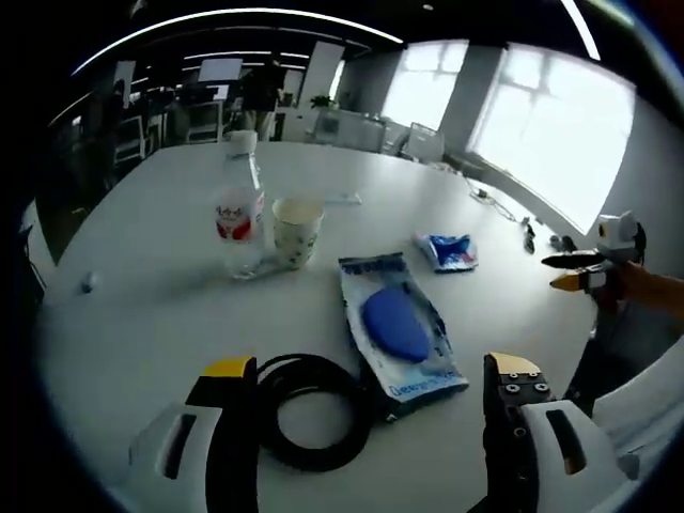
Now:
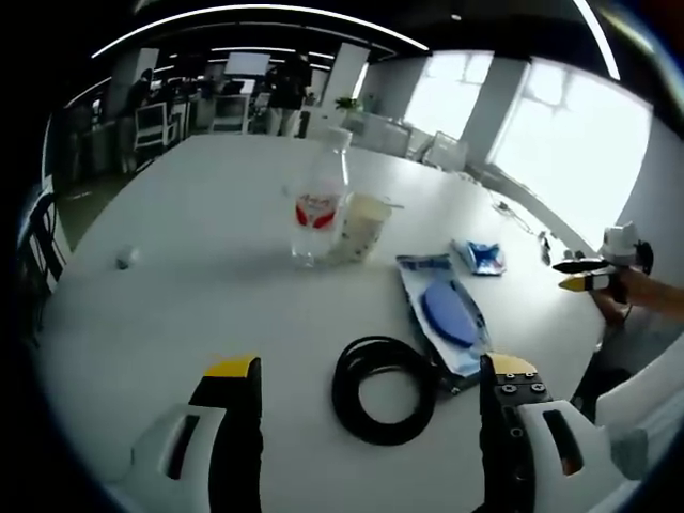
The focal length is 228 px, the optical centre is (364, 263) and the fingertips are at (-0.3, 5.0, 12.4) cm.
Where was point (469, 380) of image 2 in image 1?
[412, 403]
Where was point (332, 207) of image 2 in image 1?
[247, 217]
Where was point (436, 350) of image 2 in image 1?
[371, 368]
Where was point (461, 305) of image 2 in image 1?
[414, 310]
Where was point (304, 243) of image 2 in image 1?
[232, 255]
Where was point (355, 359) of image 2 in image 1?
[276, 379]
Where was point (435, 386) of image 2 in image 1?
[373, 407]
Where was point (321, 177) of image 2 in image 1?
[227, 187]
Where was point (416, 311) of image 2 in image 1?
[352, 323]
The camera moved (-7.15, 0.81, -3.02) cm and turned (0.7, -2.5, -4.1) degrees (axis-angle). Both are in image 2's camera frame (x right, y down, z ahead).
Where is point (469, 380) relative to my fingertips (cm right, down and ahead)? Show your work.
Same point in image 1: (412, 403)
Lens distortion: too large to triangulate
Estimated depth: about 20.7 cm
Right of the camera: about 11.6 cm
Down from the camera: about 12.8 cm
Offset = (right, down, depth) - fingertips = (11.6, 12.8, 20.7) - (-0.3, 5.0, 12.4) = (11.9, 7.8, 8.3) cm
If I closed now, would that point be between the fingertips? no
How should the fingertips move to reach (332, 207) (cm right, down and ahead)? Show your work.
Same point in image 1: (247, 217)
Lens distortion: too large to triangulate
Estimated depth: about 24.4 cm
Right of the camera = (x - centre x) * depth / focal length = (332 - 364) * 24.4 / 228 = -3.4 cm
Down from the camera = (y - centre y) * depth / focal length = (207 - 263) * 24.4 / 228 = -6.0 cm
Offset = (right, down, depth) - fingertips = (-3.4, -6.0, 24.4) - (-0.3, 5.0, 12.4) = (-3.1, -11.0, 12.0) cm
If I closed now, would that point be between the fingertips? no
